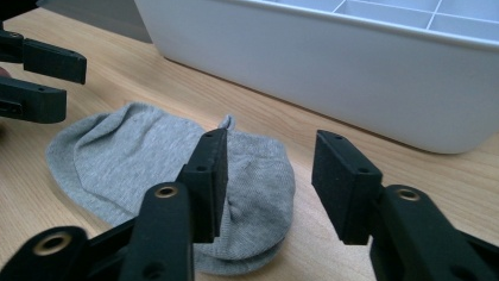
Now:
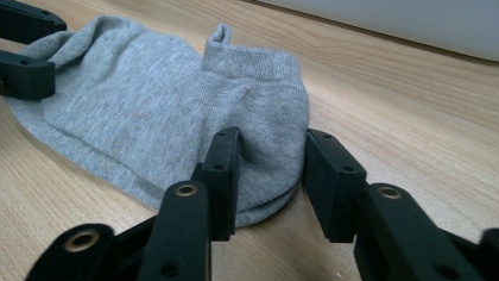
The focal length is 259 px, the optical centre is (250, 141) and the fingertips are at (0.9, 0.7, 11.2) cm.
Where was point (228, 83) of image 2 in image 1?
[233, 158]
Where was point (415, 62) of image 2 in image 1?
[371, 147]
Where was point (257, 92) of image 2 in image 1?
[256, 165]
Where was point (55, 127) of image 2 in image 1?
[91, 193]
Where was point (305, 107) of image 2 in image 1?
[292, 177]
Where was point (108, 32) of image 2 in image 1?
[137, 115]
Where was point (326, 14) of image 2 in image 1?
[305, 104]
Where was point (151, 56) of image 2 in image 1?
[171, 135]
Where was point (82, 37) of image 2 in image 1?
[115, 118]
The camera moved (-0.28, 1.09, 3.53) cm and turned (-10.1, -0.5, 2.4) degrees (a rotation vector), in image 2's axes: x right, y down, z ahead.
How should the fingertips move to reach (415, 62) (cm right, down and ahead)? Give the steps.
Match in image 1: (371, 147)
Lens distortion: small
Without the rotation = (371, 147) rotated by (10.1, 0.5, -2.4) degrees = (375, 96)
Parallax in x = 375 − 415 = -40 px
Pixels from centre = 375 − 250 = 125 px
Depth = (focal length × move right − pixels from centre × move ahead) / parallax = (259 × (-0.28) − 125 × 3.53) / (-40) = (-72.52 − 441.25) / (-40) = -513.77 / (-40) = 12.8 cm
Right of the camera = (x − centre x) × depth / focal length = (415 − 250) × 12.8 / 259 = 8.2 cm
Down from the camera = (y − centre y) × depth / focal length = (62 − 141) × 12.8 / 259 = -3.9 cm
From the fingertips = (right, down, depth) − fingertips = (8.2, -3.9, 12.8) − (0.9, 0.7, 11.2) = (7.3, -4.6, 1.6) cm
Between the fingers? no
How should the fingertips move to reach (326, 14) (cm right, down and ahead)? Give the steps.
Match in image 1: (305, 104)
Lens distortion: small
Without the rotation = (305, 104) rotated by (10.1, 0.5, -2.4) degrees = (307, 53)
Parallax in y = 53 − 14 = 39 px
Pixels from centre = 53 − 141 = -88 px
Depth = (focal length × move down − pixels from centre × move ahead) / parallax = (259 × 1.09 − (-88) × 3.53) / 39 = (282.31 − (-310.64)) / 39 = 592.95 / 39 = 15.2 cm
Right of the camera = (x − centre x) × depth / focal length = (326 − 250) × 15.2 / 259 = 4.5 cm
Down from the camera = (y − centre y) × depth / focal length = (14 − 141) × 15.2 / 259 = -7.5 cm
From the fingertips = (right, down, depth) − fingertips = (4.5, -7.5, 15.2) − (0.9, 0.7, 11.2) = (3.6, -8.2, 4.0) cm
Between the fingers? no
